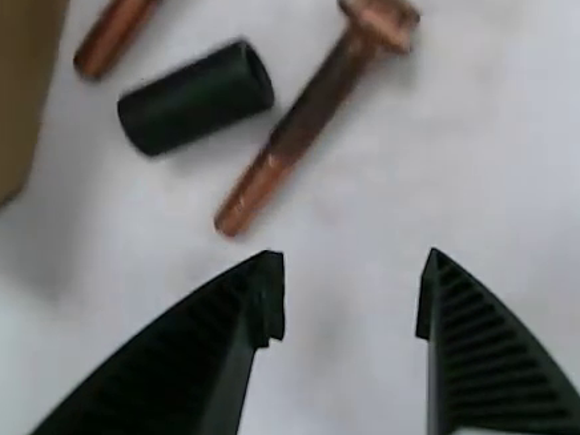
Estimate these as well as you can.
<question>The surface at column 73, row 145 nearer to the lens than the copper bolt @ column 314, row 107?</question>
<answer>No</answer>
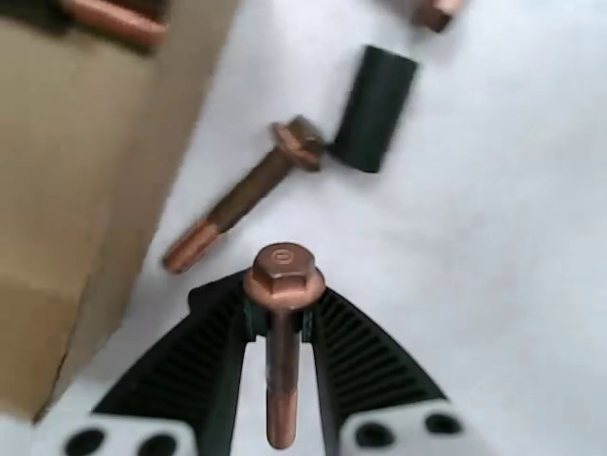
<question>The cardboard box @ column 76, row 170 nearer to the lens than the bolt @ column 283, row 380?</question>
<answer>No</answer>
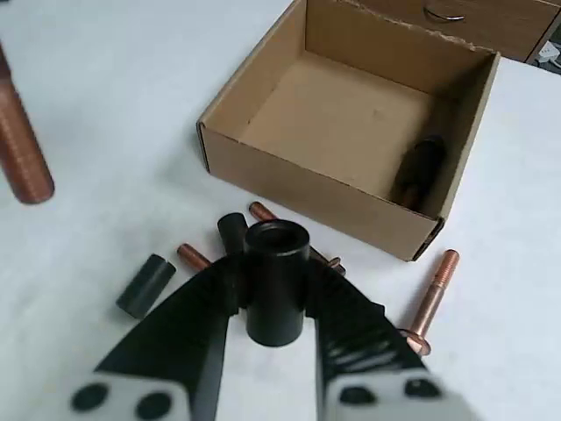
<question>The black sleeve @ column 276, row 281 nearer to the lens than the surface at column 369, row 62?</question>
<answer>Yes</answer>
